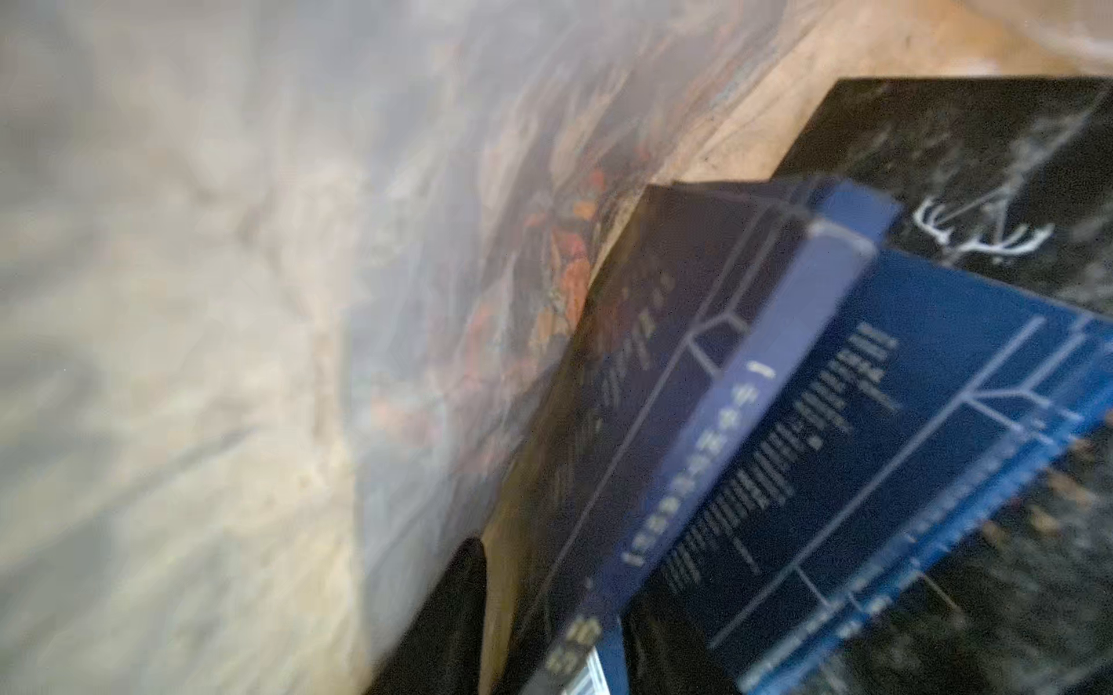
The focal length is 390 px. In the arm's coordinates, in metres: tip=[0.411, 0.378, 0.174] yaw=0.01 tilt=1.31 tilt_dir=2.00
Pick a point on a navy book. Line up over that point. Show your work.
Navy book: at (844, 458)
Spot straight below the gripper: (697, 579)
Gap right in the image ≈ 0.050 m
Gap up in the image ≈ 0.021 m
Image right, in the arm's axes = (cos(yaw), sin(yaw)) = (cos(0.01), sin(0.01)) = (1.000, 0.010)
Image up, in the arm's axes = (-sin(yaw), cos(yaw)) = (-0.010, 1.000)
Move = gap right × image right + gap up × image up = 0.050 × (1.000, 0.010) + 0.021 × (-0.010, 1.000) = (0.050, 0.022) m
Goal = tip + move = (0.411, 0.378) + (0.050, 0.022) = (0.461, 0.400) m
Distance to move = √(0.050² + 0.022²) = 0.055 m
Already lined up (within 0.02 m)? 0.055 ≥ 0.02, so no
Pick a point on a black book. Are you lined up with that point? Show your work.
Black book: at (993, 151)
Spot straight below the gripper: (697, 579)
Gap right in the image ≈ 0.107 m
Gap up in the image ≈ 0.087 m
Image right, in the arm's axes = (cos(yaw), sin(yaw)) = (cos(0.01), sin(0.01)) = (1.000, 0.010)
Image up, in the arm's axes = (-sin(yaw), cos(yaw)) = (-0.010, 1.000)
Move = gap right × image right + gap up × image up = 0.107 × (1.000, 0.010) + 0.087 × (-0.010, 1.000) = (0.106, 0.088) m
Goal = tip + move = (0.411, 0.378) + (0.106, 0.088) = (0.517, 0.466) m
Distance to move = √(0.106² + 0.088²) = 0.138 m
Lined up (within 0.02 m)? 0.138 ≥ 0.02, so no
